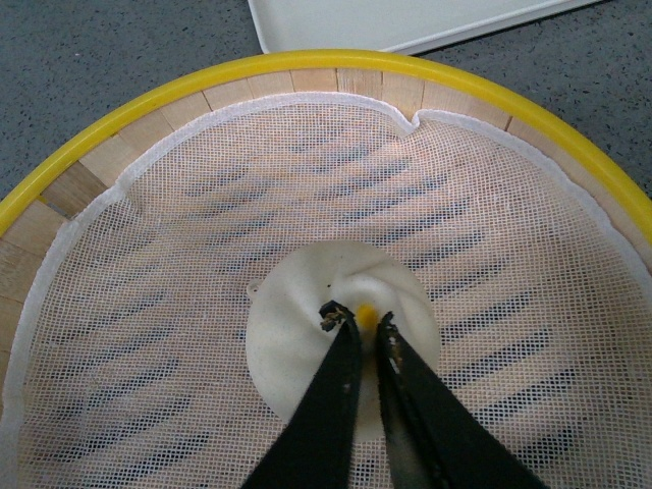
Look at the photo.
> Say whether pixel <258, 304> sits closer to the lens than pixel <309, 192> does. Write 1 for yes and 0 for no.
1
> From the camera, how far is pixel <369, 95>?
The camera is 15.4 cm from pixel <369, 95>.
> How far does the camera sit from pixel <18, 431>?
Approximately 13.2 cm.
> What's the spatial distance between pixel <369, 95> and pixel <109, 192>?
Roughly 10.7 cm in a straight line.
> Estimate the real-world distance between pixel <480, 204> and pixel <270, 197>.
Just about 8.2 cm.
